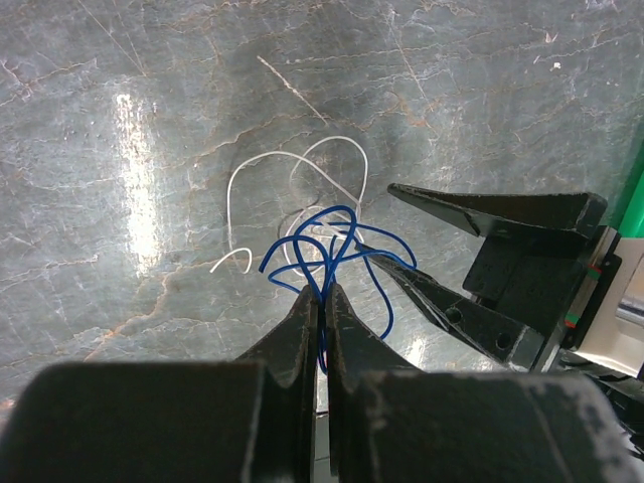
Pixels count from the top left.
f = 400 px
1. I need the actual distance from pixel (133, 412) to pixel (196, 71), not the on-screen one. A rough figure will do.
roughly 273 mm
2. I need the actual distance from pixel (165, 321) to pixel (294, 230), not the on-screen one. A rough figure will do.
roughly 129 mm
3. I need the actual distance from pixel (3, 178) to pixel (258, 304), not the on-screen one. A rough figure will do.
roughly 198 mm
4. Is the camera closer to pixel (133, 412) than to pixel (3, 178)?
yes
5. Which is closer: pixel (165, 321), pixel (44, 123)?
pixel (44, 123)
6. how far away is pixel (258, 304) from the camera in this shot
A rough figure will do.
roughly 341 mm
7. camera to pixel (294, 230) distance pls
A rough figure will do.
roughly 325 mm
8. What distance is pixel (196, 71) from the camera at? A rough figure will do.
roughly 261 mm
